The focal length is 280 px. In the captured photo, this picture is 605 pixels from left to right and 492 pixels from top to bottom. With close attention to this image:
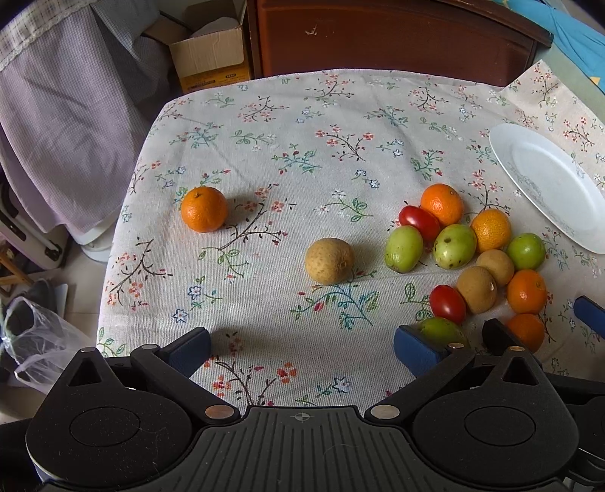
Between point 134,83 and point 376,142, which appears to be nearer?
point 376,142

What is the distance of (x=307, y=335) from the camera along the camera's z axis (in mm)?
154

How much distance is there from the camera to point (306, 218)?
7.80 inches

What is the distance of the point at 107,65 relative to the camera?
265 mm

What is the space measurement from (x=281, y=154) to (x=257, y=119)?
2.75 inches

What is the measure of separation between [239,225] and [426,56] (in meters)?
0.357

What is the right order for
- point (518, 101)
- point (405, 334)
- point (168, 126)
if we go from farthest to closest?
point (518, 101)
point (168, 126)
point (405, 334)

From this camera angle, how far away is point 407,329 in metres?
0.132

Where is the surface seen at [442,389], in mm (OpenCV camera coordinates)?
(40, 37, 69)

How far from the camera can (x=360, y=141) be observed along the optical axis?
243 mm

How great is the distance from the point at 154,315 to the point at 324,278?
107mm

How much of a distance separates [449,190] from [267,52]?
0.921ft

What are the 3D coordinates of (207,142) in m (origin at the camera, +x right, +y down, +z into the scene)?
(-0.095, -0.117, 0.249)

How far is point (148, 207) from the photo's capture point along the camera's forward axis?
8.04 inches

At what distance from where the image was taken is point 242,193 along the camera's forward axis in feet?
0.694

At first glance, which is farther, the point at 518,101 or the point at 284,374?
the point at 518,101

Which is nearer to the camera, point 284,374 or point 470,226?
point 284,374

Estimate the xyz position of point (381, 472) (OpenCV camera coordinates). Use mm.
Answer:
(15, 40, 41)

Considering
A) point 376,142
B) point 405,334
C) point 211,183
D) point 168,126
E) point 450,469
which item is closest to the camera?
point 450,469

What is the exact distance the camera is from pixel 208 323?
15.7cm

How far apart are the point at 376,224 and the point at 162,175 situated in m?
0.189

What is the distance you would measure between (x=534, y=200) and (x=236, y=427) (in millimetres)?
283

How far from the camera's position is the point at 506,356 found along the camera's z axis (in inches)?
3.06
